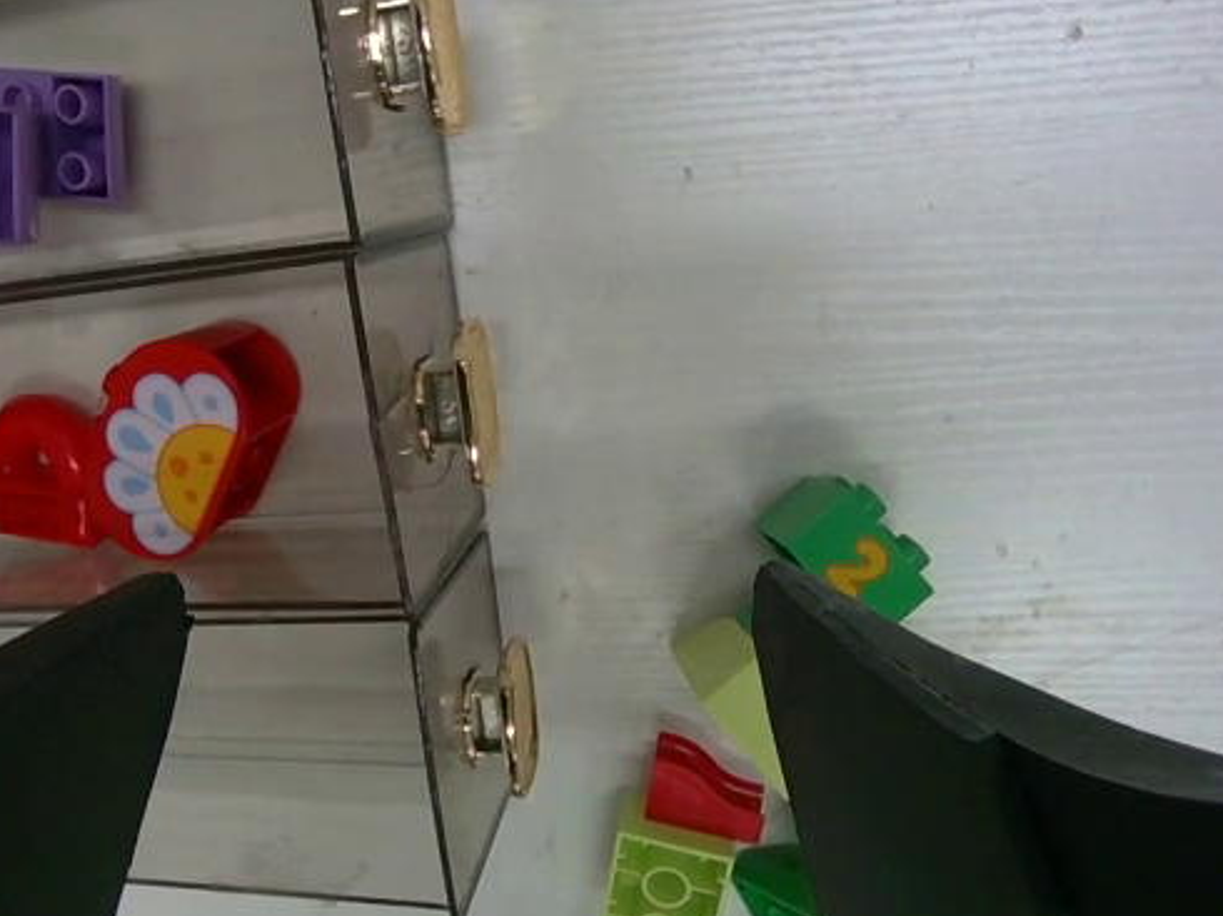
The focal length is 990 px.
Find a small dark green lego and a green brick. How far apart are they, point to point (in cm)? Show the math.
Small dark green lego: pixel (772, 872), depth ≈ 27.3 cm
Green brick: pixel (672, 872), depth ≈ 26.9 cm
Difference across the image ≈ 2.9 cm
Depth difference = 27.3 - 26.9 = 0.4 cm
Straight-line distance = √(difference across the image² + depth difference²) = √(2.9² + 0.4²) = 2.9 cm
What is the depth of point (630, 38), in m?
0.235
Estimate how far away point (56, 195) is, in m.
0.257
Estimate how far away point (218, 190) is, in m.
0.269
